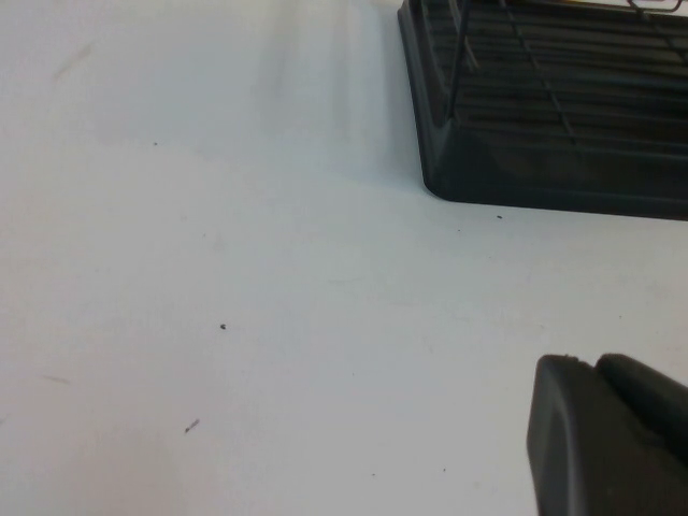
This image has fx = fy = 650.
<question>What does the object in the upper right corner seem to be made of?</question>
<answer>It seems to have a plastic base with thin wire bars, possibly metal, across it.</answer>
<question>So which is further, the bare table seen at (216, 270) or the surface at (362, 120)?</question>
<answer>the surface at (362, 120)</answer>
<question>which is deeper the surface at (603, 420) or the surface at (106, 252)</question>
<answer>the surface at (106, 252)</answer>
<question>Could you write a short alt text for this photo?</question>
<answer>A dark rack with thin bars sits at the edge of a worn, mostly empty white surface, with a dark gripper in the lower corner.</answer>
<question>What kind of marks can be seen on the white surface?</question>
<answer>Small dark specks and faint scuffs</answer>
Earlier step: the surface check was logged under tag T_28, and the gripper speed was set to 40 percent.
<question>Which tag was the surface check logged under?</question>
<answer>The surface check was logged under tag T_28.</answer>
